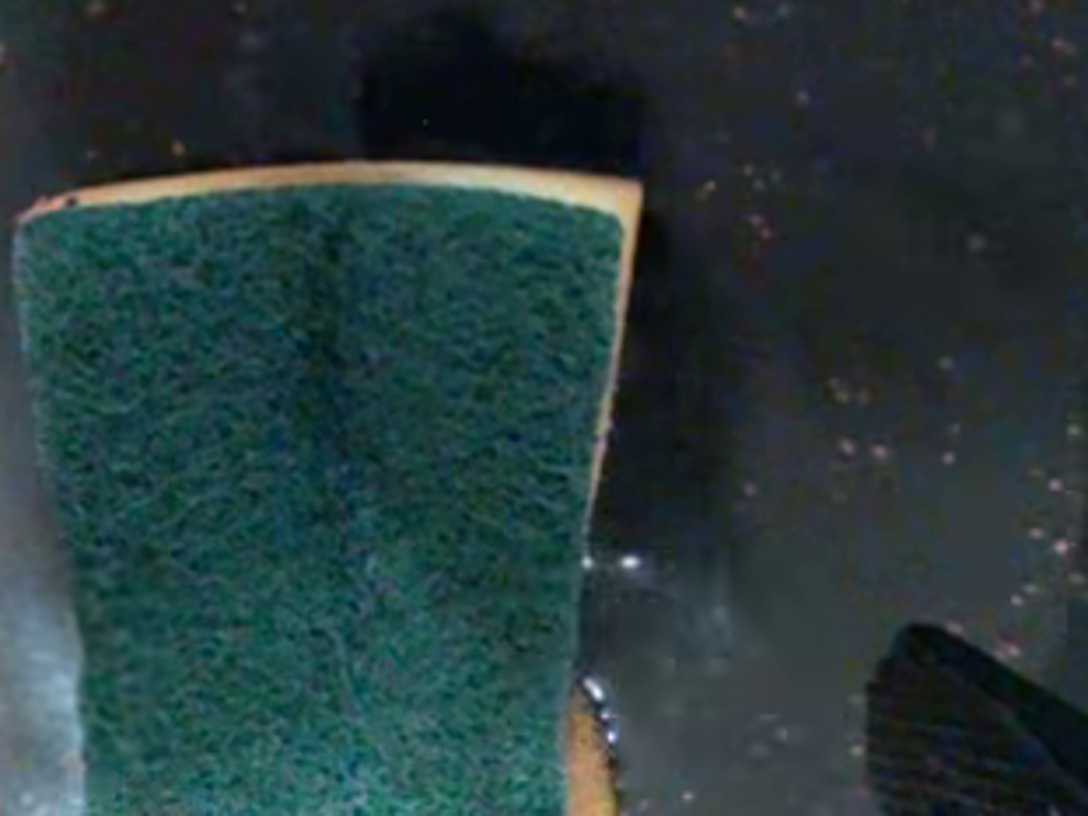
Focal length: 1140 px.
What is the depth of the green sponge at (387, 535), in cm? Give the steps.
True span ≈ 5.0 cm
Endpoints: (64, 535), (589, 535)
Span in the image = 589 - 64 = 525 px
Distance from the camera = focal length × true span / span in the image = 1140 × 5.0 / 525 = 10.9 cm
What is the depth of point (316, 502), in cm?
10.6
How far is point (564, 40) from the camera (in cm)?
11.9
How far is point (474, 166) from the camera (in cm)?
11.1
